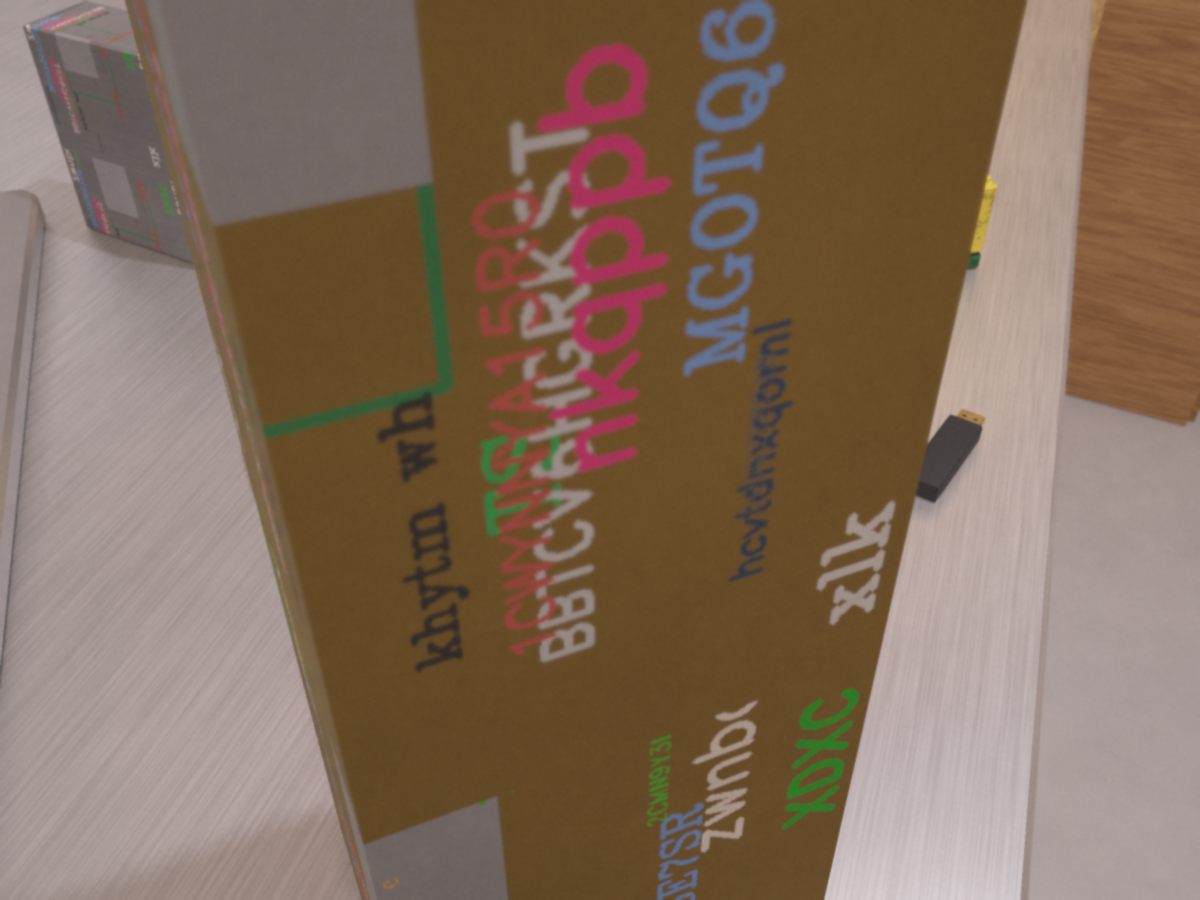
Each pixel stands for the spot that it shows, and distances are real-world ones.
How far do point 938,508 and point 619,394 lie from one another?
0.251 metres

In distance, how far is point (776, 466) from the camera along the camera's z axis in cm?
13.0

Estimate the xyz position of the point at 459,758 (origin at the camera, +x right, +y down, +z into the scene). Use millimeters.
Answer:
(-16, 36, 138)

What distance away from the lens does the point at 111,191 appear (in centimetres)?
45.0

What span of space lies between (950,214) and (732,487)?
36 mm

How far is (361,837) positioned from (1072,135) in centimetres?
49.8

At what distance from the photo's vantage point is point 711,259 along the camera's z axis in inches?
4.26

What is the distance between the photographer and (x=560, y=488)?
118mm

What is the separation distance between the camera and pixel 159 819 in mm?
267

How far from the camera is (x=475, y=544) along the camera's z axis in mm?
118

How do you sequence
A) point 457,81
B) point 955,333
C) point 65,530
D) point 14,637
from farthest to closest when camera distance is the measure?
point 955,333
point 65,530
point 14,637
point 457,81

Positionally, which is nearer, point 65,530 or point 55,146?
point 65,530

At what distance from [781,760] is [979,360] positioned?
26.4 centimetres

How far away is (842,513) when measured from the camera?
14.0 cm

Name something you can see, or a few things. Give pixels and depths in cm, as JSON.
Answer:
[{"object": "plug", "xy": [948, 452], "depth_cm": 35.4}]

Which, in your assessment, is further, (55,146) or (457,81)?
(55,146)

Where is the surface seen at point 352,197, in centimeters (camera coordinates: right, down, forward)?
(-1.9, -1.9, 9.0)

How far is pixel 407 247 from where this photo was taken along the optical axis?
9.5 centimetres
